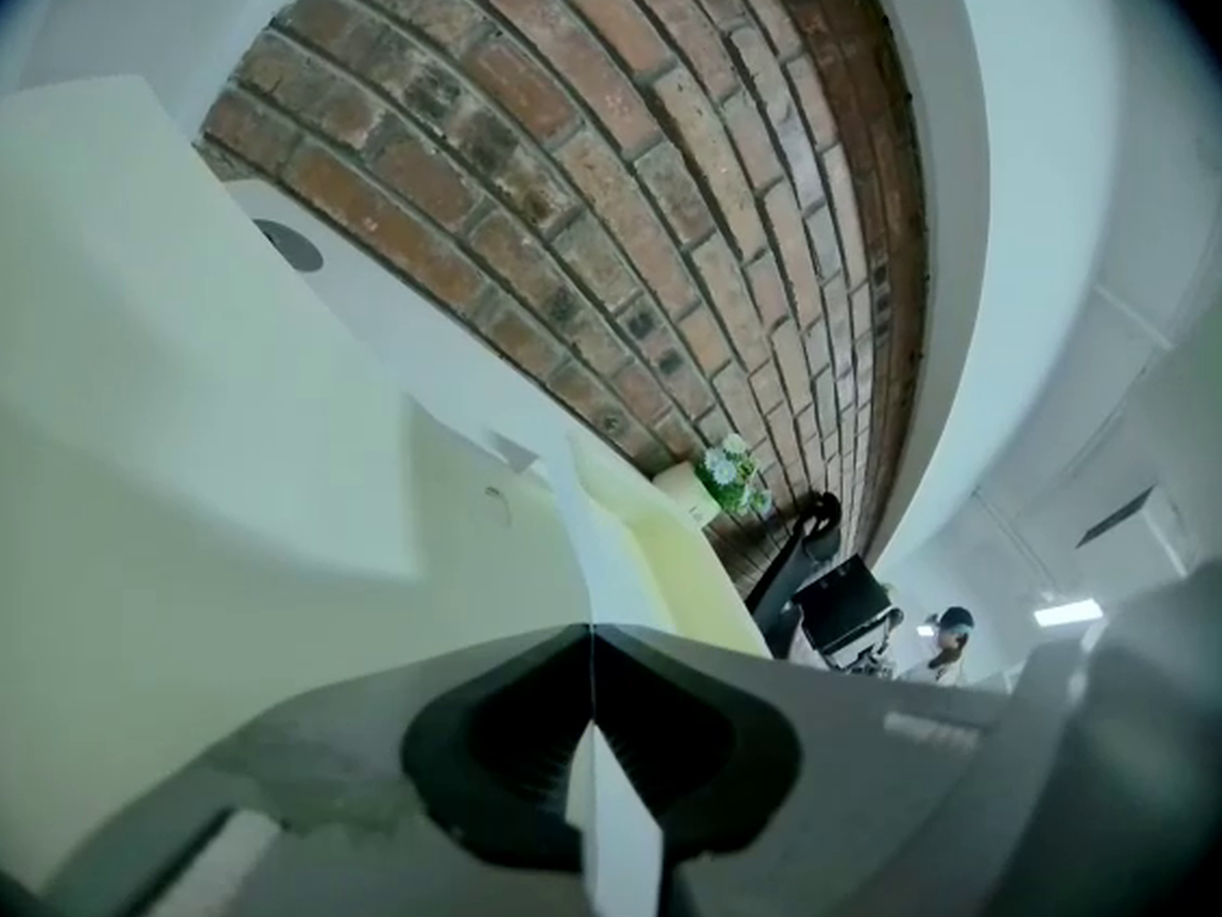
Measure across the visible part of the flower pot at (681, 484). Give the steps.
True span ≈ 11.0 cm
Edges: (667, 468), (713, 514)
Apparent span = √((713 − 667)² + (514 − 468)²) = 65 px
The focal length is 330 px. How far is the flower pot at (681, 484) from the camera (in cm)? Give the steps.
Distance = focal length × true span / apparent span = 330 × 11.0 / 65 = 55.8 cm
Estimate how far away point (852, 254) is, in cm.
36.3
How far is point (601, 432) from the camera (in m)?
0.486
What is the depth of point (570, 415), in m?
0.449
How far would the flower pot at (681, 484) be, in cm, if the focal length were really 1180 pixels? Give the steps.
Distance = focal length × true span / apparent span = 1180 × 11.0 / 65 = 199.7 cm
